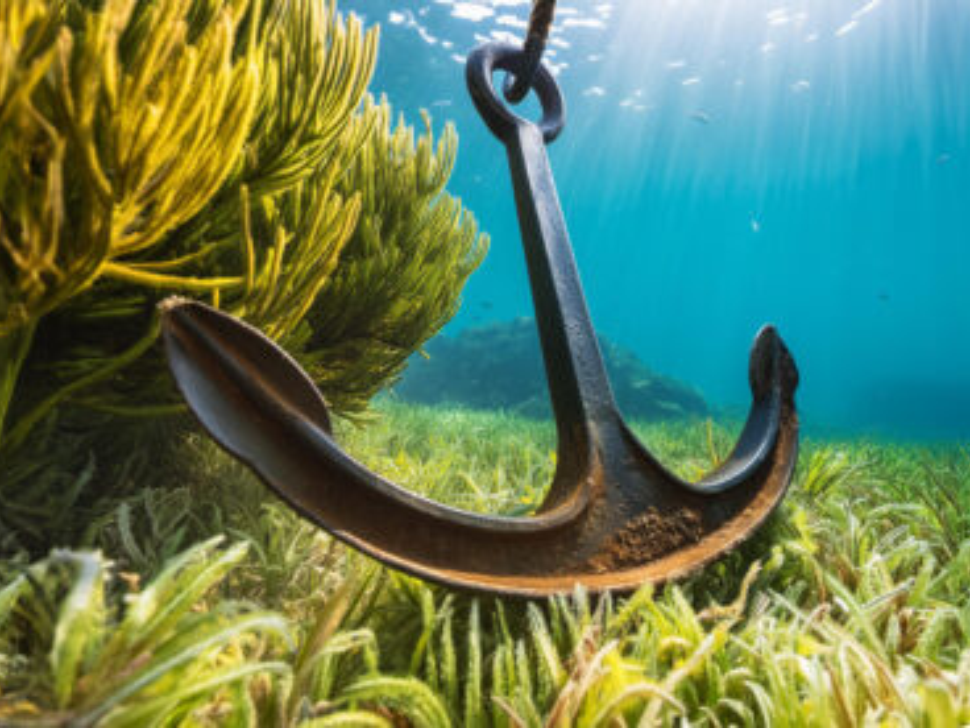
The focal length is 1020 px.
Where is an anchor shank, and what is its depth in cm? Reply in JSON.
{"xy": [560, 302], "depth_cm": 126.9}
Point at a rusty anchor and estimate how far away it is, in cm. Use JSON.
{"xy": [597, 447], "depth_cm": 114.5}
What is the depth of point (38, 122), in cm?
82.8
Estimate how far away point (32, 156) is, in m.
0.869
